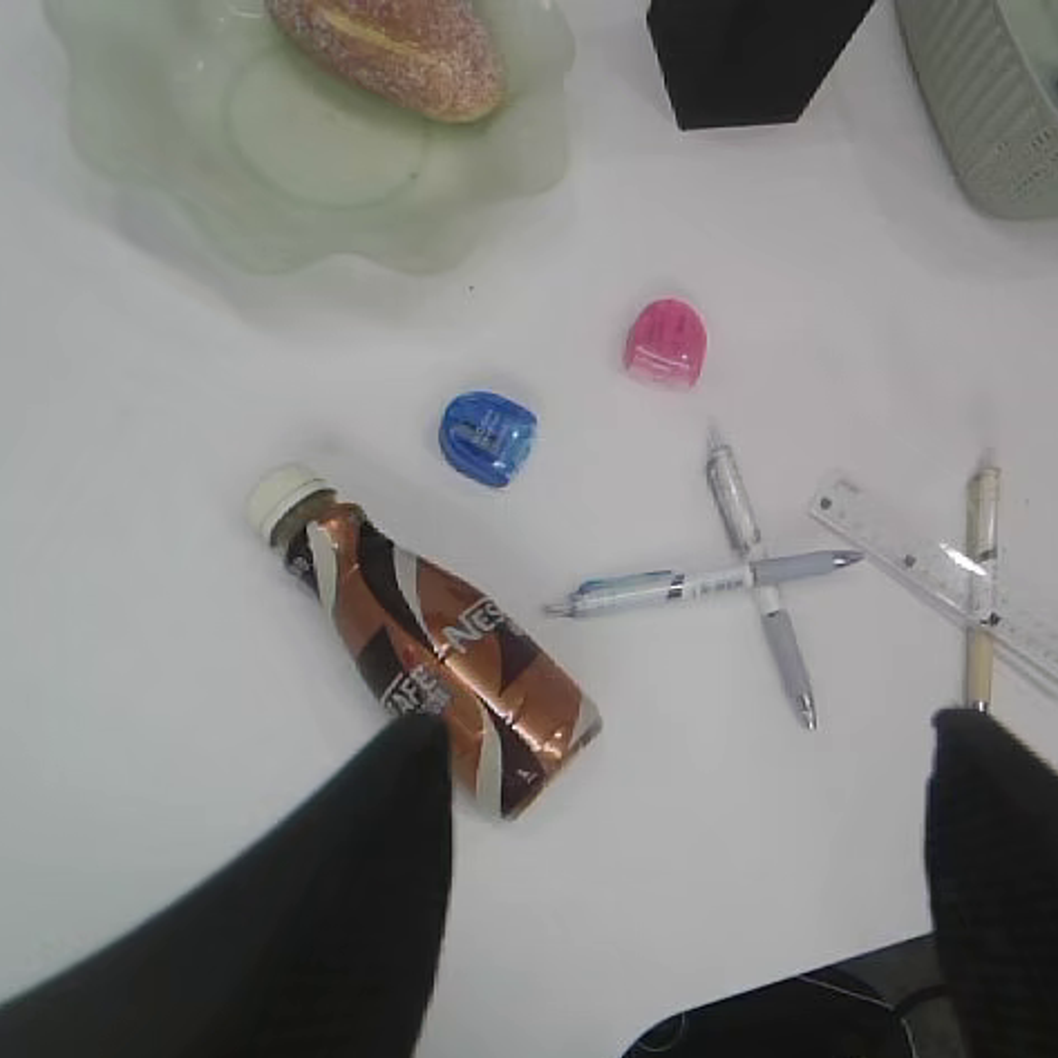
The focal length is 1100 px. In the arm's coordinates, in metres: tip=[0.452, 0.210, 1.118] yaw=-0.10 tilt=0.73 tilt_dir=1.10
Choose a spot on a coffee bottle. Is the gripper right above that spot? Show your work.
Coffee bottle: at (439, 649)
Where the gripper would land: (407, 825)
Error right in the picture: about 0.002 m
Error up in the picture: about 0.062 m
Picture right, in the arm's axes = (cos(yaw), sin(yaw)) = (cos(-0.10), sin(-0.10)) = (0.995, -0.100)
Picture up, in the arm's axes = (-sin(yaw), cos(yaw)) = (0.100, 0.995)
Move = error right * picture right + error up * picture up = 0.002 * (0.995, -0.100) + 0.062 * (0.100, 0.995) = (0.008, 0.061) m
Goal = tip + move = (0.452, 0.210) + (0.008, 0.061) = (0.460, 0.271) m
Distance to move = sqrt(0.008^2 + 0.061^2) = 0.062 m
Lined up (within 0.02 m)? 0.062 >= 0.02, so no
